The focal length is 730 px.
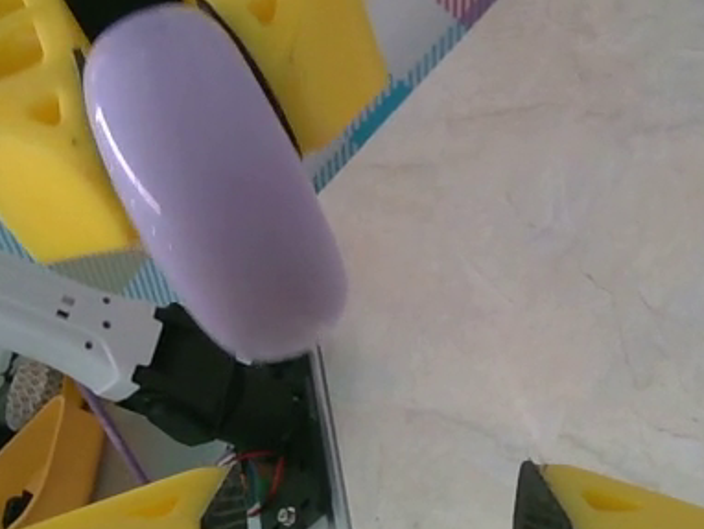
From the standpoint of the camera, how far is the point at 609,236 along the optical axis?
43.7 cm

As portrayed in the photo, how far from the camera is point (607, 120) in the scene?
0.484 m

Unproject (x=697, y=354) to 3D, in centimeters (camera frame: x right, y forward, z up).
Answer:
(17.3, 35.9, -4.5)

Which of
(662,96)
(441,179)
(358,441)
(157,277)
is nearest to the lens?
(662,96)

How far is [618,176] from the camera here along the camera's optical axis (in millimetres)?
454

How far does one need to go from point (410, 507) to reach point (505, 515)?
79 mm

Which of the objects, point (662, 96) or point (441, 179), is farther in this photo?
point (441, 179)

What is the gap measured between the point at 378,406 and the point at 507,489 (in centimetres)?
14.1

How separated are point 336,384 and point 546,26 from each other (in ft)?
1.121

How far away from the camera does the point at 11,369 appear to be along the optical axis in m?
1.367

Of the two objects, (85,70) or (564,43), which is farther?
(564,43)

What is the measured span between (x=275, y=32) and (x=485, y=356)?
39.8 cm

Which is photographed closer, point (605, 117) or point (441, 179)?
point (605, 117)

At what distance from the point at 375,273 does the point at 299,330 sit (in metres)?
0.527

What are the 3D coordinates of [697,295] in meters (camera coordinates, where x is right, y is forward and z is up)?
(0.180, 0.374, -0.016)

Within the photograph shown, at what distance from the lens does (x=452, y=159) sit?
1.994 ft

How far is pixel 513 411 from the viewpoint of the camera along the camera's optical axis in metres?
0.434

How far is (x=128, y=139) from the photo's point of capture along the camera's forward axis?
0.085 m

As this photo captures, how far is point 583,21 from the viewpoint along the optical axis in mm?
555

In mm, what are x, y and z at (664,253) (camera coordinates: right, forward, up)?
(175, 401, 6)

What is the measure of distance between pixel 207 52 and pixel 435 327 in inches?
17.73

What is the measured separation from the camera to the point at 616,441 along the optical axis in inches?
14.66

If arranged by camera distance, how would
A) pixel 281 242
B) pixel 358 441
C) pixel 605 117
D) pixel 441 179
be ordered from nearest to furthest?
pixel 281 242 → pixel 605 117 → pixel 358 441 → pixel 441 179
